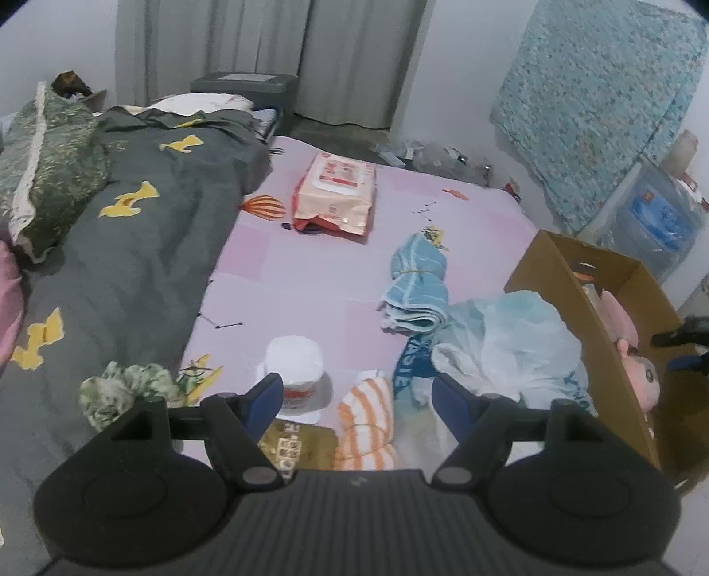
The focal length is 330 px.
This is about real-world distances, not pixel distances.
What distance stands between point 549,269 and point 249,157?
0.447 m

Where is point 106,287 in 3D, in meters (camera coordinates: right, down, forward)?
(-0.228, -0.012, 0.239)

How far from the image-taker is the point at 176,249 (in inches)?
12.45

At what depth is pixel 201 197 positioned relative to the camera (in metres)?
0.380

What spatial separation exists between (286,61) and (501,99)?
1.434 m

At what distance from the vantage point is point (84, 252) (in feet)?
0.842

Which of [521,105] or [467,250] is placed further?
[521,105]

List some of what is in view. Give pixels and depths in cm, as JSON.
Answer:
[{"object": "bed", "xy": [309, 275], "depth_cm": 39.2}, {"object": "plastic bag", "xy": [505, 341], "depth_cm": 25.4}, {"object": "orange striped cloth", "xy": [367, 420], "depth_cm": 24.8}, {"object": "blue towel", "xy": [416, 283], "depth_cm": 37.5}]

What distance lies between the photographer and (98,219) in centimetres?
28.4

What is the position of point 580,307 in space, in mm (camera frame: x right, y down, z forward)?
(243, 7, 301)

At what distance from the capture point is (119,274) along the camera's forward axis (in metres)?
0.253

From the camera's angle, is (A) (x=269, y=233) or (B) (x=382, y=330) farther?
(A) (x=269, y=233)

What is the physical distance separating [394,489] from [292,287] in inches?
12.97

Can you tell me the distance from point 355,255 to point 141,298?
0.272 metres

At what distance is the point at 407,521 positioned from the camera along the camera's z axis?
0.047 meters

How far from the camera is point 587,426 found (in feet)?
0.229

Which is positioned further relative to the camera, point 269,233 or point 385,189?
point 385,189

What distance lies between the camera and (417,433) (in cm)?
24.8
